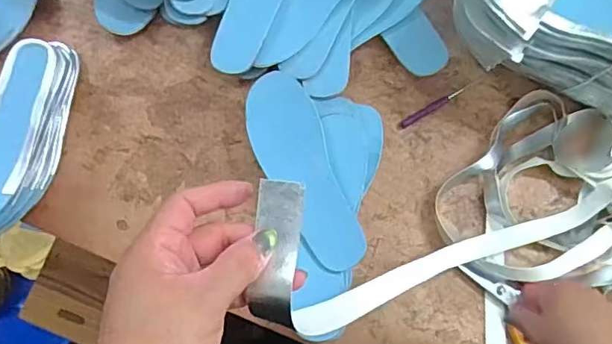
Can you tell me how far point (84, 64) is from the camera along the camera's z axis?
72.2cm

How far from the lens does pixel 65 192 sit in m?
0.680

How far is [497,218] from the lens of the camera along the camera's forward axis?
2.135 feet

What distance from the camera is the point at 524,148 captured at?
679mm

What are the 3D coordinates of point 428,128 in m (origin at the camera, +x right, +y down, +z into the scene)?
(0.161, -0.057, 0.694)

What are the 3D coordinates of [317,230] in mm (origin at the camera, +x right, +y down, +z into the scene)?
(13, 67, 612)

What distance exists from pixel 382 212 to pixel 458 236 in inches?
3.88

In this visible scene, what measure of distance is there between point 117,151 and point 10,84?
5.72 inches

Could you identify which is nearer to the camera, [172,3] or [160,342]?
[160,342]

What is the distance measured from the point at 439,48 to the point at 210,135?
318mm

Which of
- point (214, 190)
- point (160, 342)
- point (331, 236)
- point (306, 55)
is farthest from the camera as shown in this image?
point (306, 55)

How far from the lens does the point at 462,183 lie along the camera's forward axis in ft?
2.215

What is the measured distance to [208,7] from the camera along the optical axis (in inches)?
27.28

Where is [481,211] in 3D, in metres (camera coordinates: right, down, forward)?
(0.218, 0.049, 0.660)

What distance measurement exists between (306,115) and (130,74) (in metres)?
0.259

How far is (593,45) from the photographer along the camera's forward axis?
55.9 cm

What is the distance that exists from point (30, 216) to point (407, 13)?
0.551 m

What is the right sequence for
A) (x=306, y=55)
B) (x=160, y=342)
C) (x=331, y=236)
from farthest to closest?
(x=306, y=55)
(x=331, y=236)
(x=160, y=342)

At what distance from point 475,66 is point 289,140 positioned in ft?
0.903

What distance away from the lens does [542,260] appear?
644 millimetres

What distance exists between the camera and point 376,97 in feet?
2.324

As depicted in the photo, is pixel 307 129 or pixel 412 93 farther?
pixel 412 93

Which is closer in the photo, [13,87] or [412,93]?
[13,87]
